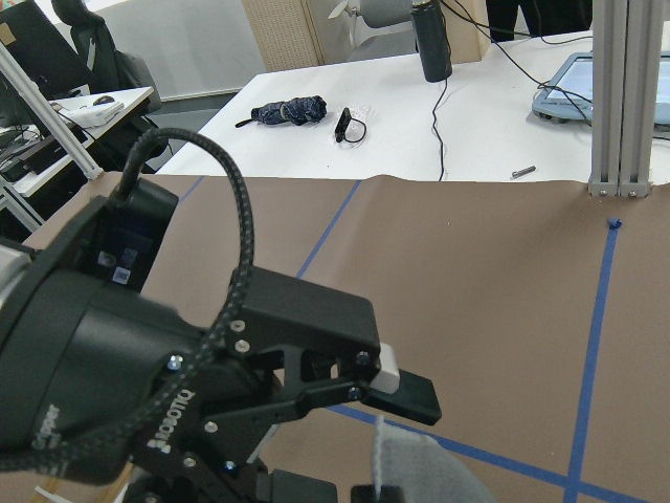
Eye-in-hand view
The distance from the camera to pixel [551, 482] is 16.7 inches.
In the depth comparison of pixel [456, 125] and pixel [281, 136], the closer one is pixel [456, 125].
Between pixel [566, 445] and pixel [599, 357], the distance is 4.0 inches.
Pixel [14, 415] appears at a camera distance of 6.7 inches.
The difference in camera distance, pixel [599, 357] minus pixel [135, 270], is 8.6 inches.
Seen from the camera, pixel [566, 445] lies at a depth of 17.4 inches.
